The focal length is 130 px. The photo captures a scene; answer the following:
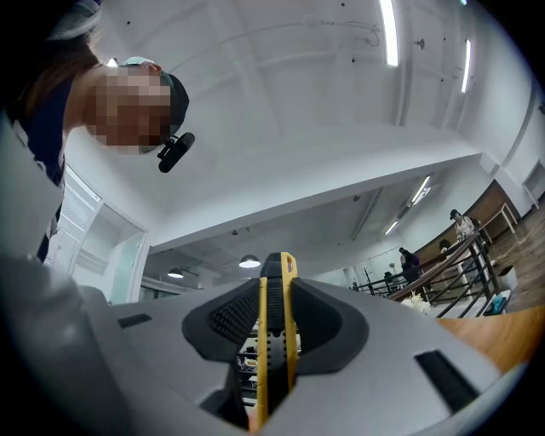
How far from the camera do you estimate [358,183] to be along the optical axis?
130.4 centimetres

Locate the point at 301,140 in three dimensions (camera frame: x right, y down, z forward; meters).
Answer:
(0.492, -1.406, 2.158)

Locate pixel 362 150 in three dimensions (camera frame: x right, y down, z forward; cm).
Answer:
(133.0, -101.0, 160.3)

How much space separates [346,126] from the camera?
2096 mm

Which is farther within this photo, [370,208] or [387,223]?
[387,223]

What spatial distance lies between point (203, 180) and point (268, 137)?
152.9 cm

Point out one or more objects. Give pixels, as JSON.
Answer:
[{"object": "utility knife", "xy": [275, 341]}]

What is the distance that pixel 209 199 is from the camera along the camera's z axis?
1.931 meters

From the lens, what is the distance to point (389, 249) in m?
5.254

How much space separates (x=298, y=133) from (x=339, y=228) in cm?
442.7

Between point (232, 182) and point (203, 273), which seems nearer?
point (232, 182)

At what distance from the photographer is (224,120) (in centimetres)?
188.1

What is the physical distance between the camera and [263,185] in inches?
68.12

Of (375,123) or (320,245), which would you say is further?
(320,245)

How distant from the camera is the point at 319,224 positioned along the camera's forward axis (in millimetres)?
4853

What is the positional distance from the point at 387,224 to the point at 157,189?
872.4 cm

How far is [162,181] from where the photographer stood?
2.338m

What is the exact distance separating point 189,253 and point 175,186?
143.89 inches
